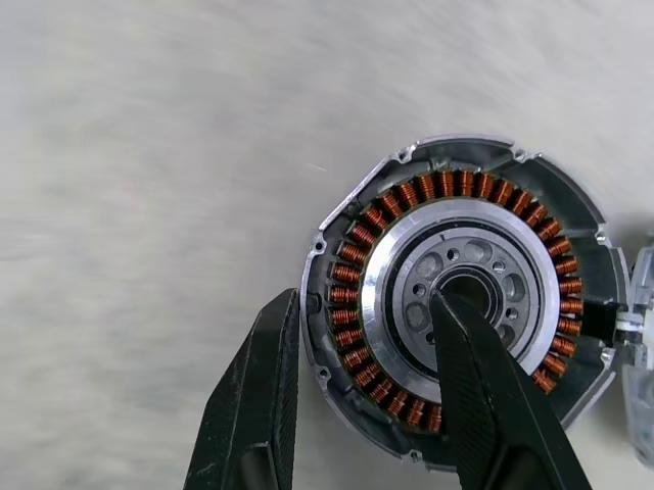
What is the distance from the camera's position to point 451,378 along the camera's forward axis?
8.1cm

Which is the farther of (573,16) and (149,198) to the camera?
(573,16)

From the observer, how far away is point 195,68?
0.393 feet

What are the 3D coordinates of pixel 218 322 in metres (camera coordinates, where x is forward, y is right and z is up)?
(0.115, -0.029, -0.022)

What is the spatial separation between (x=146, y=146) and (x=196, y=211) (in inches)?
0.92

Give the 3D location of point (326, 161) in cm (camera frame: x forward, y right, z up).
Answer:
(12.6, 0.2, 2.6)

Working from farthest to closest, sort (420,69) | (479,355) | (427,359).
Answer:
1. (420,69)
2. (427,359)
3. (479,355)

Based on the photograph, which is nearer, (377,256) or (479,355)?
(479,355)

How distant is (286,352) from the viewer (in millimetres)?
74

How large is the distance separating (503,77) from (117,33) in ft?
0.429

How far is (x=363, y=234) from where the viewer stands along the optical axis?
10.3 centimetres

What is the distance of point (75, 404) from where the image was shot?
0.345 feet

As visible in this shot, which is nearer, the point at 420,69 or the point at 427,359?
the point at 427,359

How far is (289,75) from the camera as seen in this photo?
0.127m

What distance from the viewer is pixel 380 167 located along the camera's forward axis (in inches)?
4.15

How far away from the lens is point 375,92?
5.26 inches

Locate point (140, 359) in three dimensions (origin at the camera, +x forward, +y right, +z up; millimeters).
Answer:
(110, -49, -32)

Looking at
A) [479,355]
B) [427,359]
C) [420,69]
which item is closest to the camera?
[479,355]

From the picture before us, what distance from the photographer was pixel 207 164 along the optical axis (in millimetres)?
118

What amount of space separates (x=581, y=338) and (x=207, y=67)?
13.3 centimetres

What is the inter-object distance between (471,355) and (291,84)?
96mm

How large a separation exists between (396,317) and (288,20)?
0.099 m
